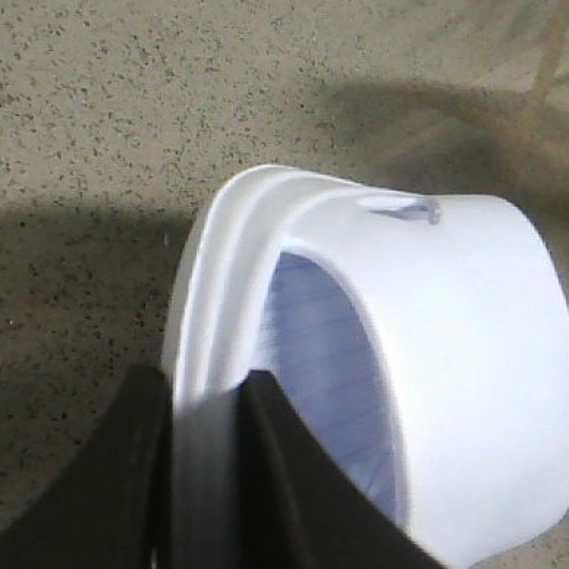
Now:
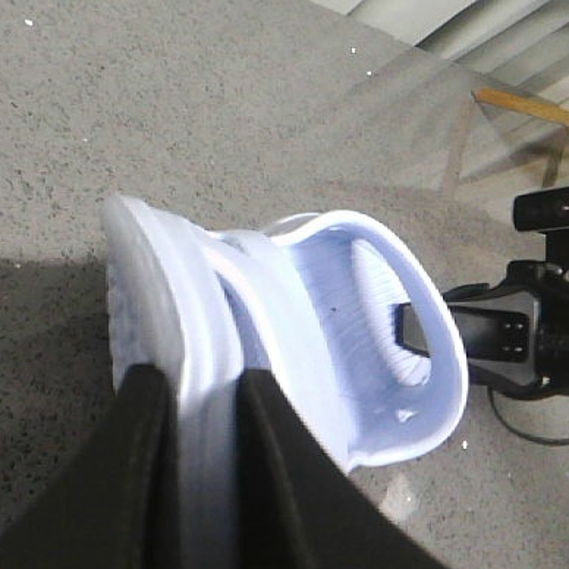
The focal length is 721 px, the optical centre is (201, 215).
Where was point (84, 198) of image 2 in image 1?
[195, 67]
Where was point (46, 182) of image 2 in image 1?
[159, 49]
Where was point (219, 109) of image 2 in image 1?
out of view
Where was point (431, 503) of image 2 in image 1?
hidden
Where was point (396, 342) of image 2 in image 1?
hidden
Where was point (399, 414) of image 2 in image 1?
hidden
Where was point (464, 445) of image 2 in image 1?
hidden
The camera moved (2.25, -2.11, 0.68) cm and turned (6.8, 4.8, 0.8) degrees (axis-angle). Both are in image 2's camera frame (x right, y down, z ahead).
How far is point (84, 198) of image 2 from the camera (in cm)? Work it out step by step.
Match in image 1: (195, 67)
Lens distortion: small
With the camera's turn undone = (195, 67) rotated by (-6.8, -4.8, -0.8) degrees = (134, 155)
Parallax in x = 134 - 84 = 50 px
Pixels from centre = 134 - 201 = -67 px
Depth = (focal length × move right - pixels from centre × move ahead) / parallax = (721 × 2.25 - (-67) × 0.68) / 50 = (1622.25 - (-45.56)) / 50 = 1667.81 / 50 = 33.4 cm
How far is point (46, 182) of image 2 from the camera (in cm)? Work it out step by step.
Match in image 1: (159, 49)
Lens distortion: small
With the camera's turn undone = (159, 49) rotated by (-6.8, -4.8, -0.8) degrees = (98, 137)
Parallax in x = 98 - 46 = 52 px
Pixels from centre = 98 - 201 = -103 px
Depth = (focal length × move right - pixels from centre × move ahead) / parallax = (721 × 2.25 - (-103) × 0.68) / 52 = (1622.25 - (-70.04)) / 52 = 1692.29 / 52 = 32.5 cm
